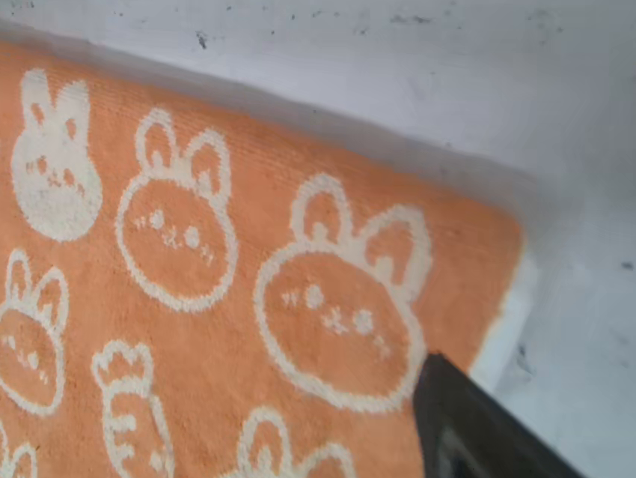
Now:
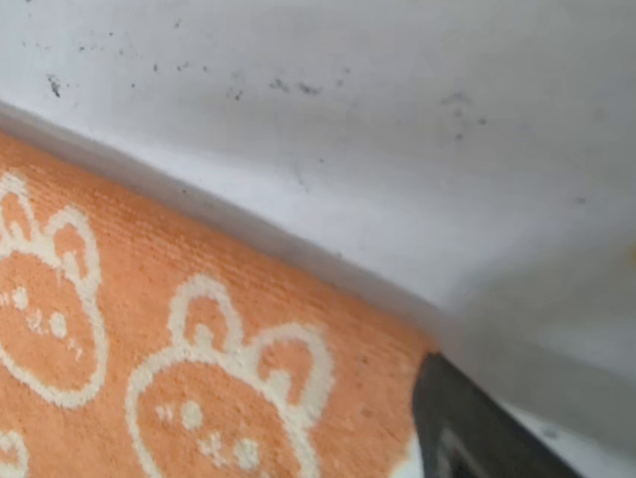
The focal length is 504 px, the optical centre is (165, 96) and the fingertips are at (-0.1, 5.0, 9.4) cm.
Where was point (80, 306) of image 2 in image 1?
[213, 217]
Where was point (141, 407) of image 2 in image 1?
[269, 295]
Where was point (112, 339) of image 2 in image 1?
[242, 241]
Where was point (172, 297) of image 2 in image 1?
[294, 199]
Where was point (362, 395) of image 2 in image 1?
[457, 270]
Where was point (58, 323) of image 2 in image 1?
[192, 235]
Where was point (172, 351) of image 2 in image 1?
[295, 245]
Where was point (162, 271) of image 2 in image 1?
[287, 174]
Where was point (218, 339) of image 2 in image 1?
[332, 233]
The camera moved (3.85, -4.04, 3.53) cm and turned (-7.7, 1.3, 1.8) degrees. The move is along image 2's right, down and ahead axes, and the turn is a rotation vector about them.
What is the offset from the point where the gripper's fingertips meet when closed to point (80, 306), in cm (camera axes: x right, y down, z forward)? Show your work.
In image 1: (213, 217)
Lens distortion: small
With the camera's turn undone = (213, 217) rotated by (7.7, -1.3, -1.8) degrees = (203, 146)
Disparity in y = 146 − 306 = -160 px
Pixels from centre = 146 − 96 = 50 px
Depth = (focal length × move down − pixels from centre × move ahead) / disparity = (504 × (-4.04) − 50 × 3.53) / (-160) = (-2036.16 − 176.5) / (-160) = -2212.66 / (-160) = 13.8 cm
Right of the camera ≈ -2.3 cm
Down from the camera ≈ 5.4 cm
Offset = (right, down, depth) − fingertips = (-2.3, 5.4, 13.8) − (-0.1, 5.0, 9.4) = (-2.2, 0.4, 4.4) cm
If I closed now, would that point be between the fingertips? no
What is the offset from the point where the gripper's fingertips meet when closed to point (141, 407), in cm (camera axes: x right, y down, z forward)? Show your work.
In image 1: (269, 295)
Lens distortion: small
With the camera's turn undone = (269, 295) rotated by (7.7, -1.3, -1.8) degrees = (258, 217)
Disparity in y = 217 − 407 = -190 px
Pixels from centre = 217 − 96 = 121 px
Depth = (focal length × move down − pixels from centre × move ahead) / disparity = (504 × (-4.04) − 121 × 3.53) / (-190) = (-2036.16 − 427.13) / (-190) = -2463.29 / (-190) = 13.0 cm
Right of the camera ≈ -0.6 cm
Down from the camera ≈ 7.5 cm
Offset = (right, down, depth) − fingertips = (-0.6, 7.5, 13.0) − (-0.1, 5.0, 9.4) = (-0.5, 2.5, 3.6) cm
If I closed now, would that point be between the fingertips? no
